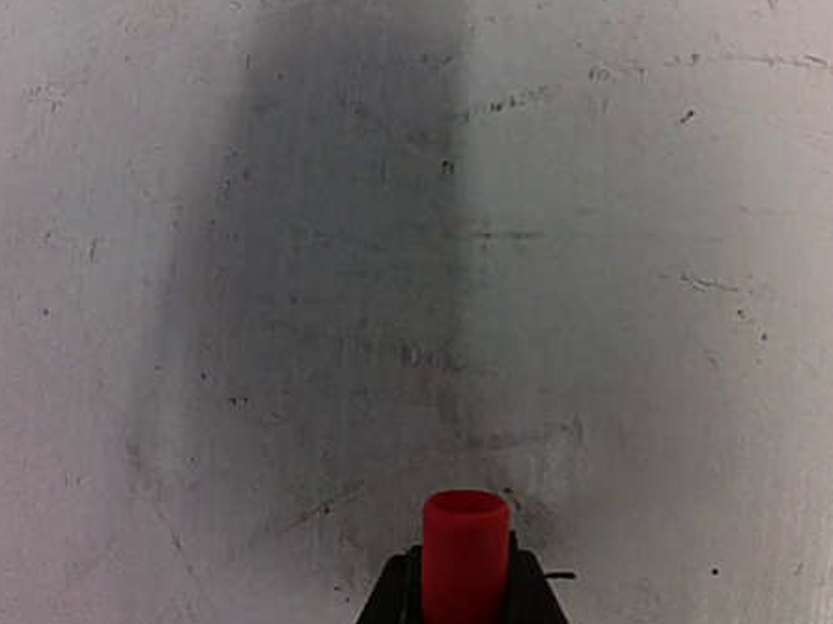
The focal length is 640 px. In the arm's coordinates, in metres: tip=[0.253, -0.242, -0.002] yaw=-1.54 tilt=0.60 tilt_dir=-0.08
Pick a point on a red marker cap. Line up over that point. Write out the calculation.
Red marker cap: pixel (464, 535)
Spot straight below the gripper: (467, 564)
Offset right in the image ≈ -0.003 m
Offset up in the image ≈ 0.013 m
Image right, in the arm's axes = (cos(yaw), sin(yaw)) = (cos(-1.54), sin(-1.54)) = (0.031, -1.000)
Image up, in the arm's axes = (-sin(yaw), cos(yaw)) = (1.000, 0.031)
Move = offset right * image right + offset up * image up = -0.003 * (0.031, -1.000) + 0.013 * (1.000, 0.031) = (0.013, 0.003) m
Goal = tip + move = (0.253, -0.242) + (0.013, 0.003) = (0.266, -0.239) m
Distance to move = sqrt(0.013^2 + 0.003^2) = 0.013 m
Lined up to begin with (within 0.02 m)? 0.013 < 0.02, so yes
